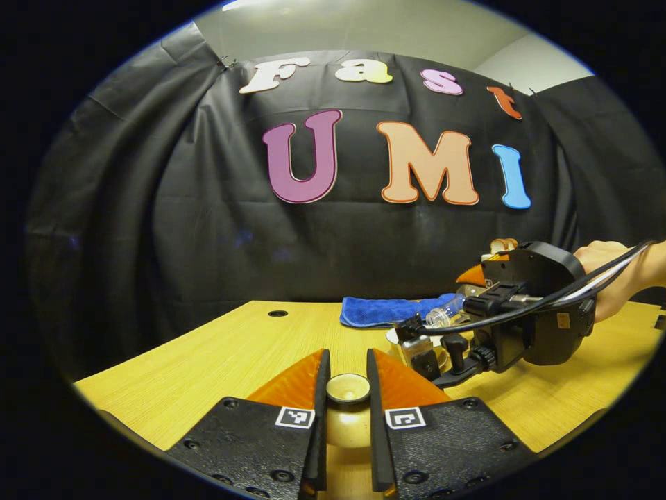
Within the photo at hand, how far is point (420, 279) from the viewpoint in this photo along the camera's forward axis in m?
0.637

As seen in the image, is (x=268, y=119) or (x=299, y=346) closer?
(x=299, y=346)

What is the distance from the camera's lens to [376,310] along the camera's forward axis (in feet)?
1.476

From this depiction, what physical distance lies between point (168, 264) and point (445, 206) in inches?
34.09

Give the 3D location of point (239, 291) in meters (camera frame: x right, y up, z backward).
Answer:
(-0.301, -0.147, -0.665)

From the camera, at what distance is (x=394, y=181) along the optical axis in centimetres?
59.0

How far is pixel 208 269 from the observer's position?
62.4 cm

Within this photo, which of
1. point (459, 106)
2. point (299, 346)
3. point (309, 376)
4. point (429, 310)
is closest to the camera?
point (309, 376)

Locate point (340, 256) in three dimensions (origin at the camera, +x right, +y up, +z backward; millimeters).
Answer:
(20, -22, -647)

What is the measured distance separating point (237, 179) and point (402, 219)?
52.7 centimetres

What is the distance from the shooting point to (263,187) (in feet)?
2.107

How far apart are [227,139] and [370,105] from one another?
0.495 m

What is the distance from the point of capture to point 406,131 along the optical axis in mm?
573

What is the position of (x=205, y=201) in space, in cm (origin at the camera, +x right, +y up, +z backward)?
(-40.6, 17.2, -61.0)

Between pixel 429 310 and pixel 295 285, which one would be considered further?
pixel 295 285

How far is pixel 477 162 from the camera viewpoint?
58.0 cm

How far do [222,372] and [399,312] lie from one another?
0.353 metres

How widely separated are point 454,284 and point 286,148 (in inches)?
27.55

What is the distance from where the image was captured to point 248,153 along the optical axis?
0.632 m

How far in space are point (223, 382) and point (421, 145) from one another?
0.774 meters

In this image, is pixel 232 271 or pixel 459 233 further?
pixel 232 271

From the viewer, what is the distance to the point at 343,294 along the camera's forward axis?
66.1 cm

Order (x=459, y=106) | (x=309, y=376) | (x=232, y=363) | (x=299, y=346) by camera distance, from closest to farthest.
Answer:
(x=309, y=376) < (x=232, y=363) < (x=299, y=346) < (x=459, y=106)
